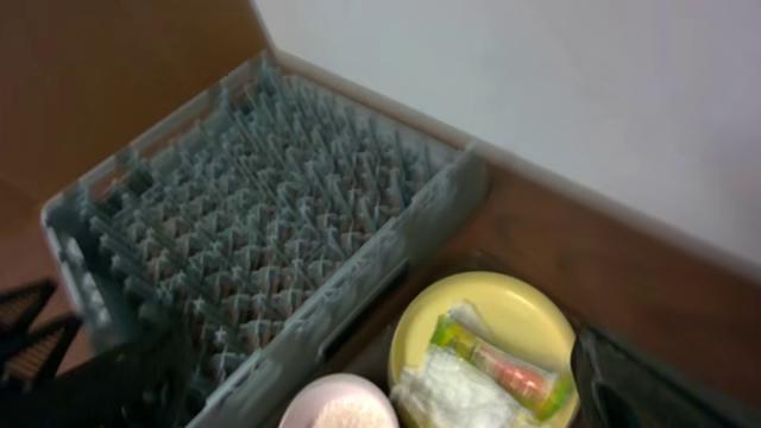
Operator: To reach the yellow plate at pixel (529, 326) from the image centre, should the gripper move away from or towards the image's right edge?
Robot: towards
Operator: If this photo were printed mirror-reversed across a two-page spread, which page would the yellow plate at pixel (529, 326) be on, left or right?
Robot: left
